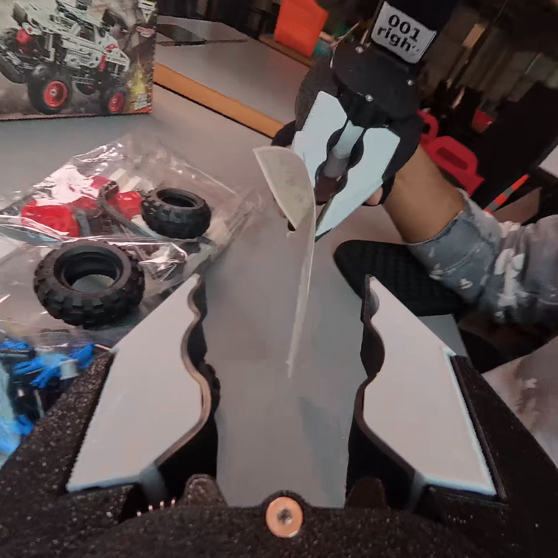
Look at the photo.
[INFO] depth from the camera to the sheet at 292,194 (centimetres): 16.9
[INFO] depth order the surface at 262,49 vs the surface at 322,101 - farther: surface at 262,49
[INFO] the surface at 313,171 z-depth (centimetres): 20.7
